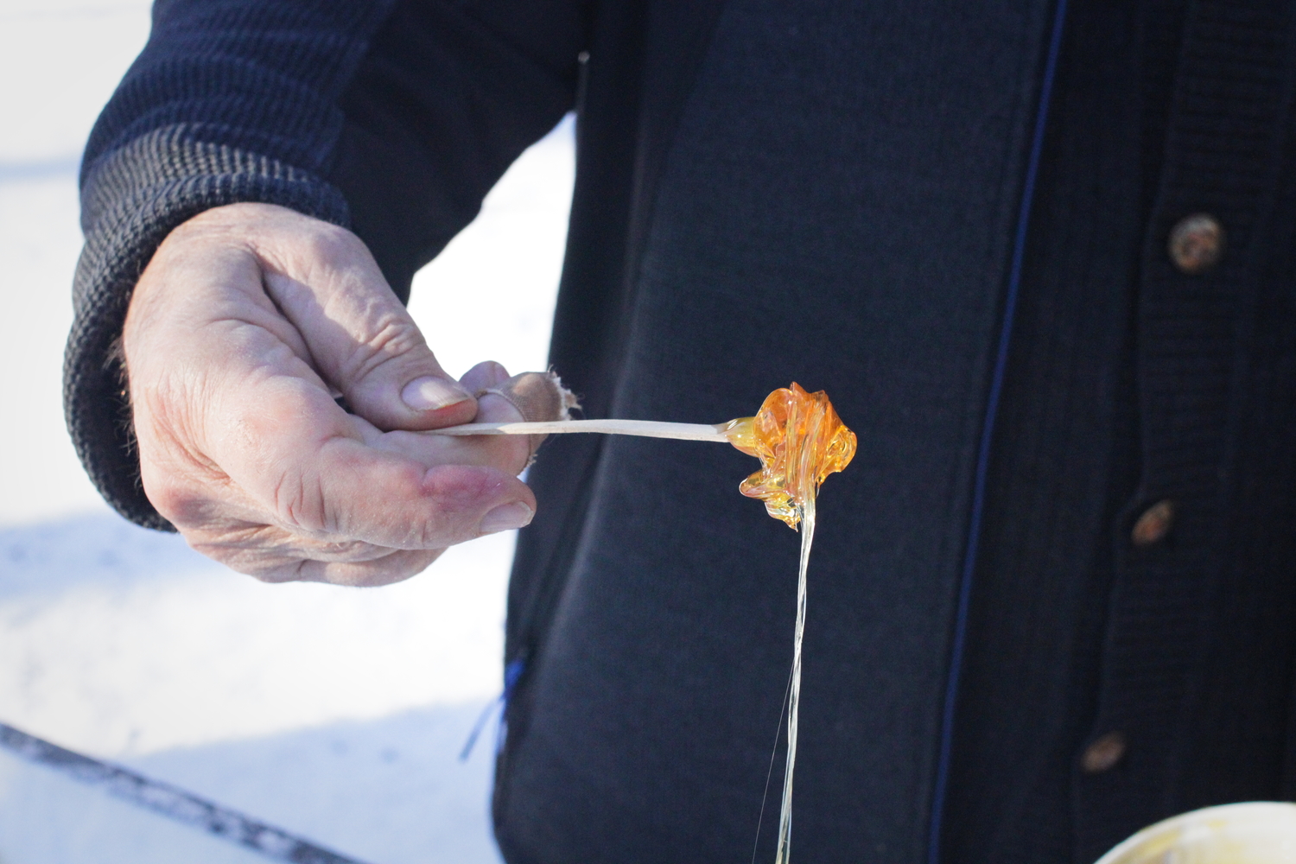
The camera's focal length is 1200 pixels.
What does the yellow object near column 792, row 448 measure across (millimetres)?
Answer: Maybe 35 millimetres.
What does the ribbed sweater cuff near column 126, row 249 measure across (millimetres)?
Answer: Maybe 100 millimetres.
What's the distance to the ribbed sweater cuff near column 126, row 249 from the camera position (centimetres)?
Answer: The depth is 32.4 centimetres.
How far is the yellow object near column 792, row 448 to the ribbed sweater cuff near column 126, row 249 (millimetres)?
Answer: It's about 188 millimetres.
